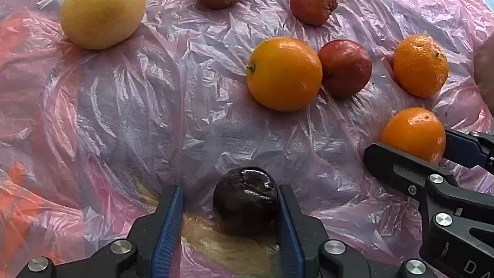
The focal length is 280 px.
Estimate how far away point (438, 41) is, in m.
0.200
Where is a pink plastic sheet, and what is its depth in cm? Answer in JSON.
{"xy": [20, 145], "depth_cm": 10.1}
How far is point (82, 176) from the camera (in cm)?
10.4
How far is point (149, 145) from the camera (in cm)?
11.7
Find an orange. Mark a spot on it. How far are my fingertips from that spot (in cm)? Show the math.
Where the fingertips would meet: at (224, 194), depth ≈ 13.1 cm
Orange: at (284, 67), depth ≈ 12.8 cm
Ahead = object depth - fingertip depth = 12.8 - 13.1 = -0.3 cm
Right of the fingertips ≈ 2.7 cm
Down from the fingertips ≈ -5.9 cm
Distance = √(ahead² + right² + down²) = √((-0.3)² + 2.7² + (-5.9)²) = 6.5 cm
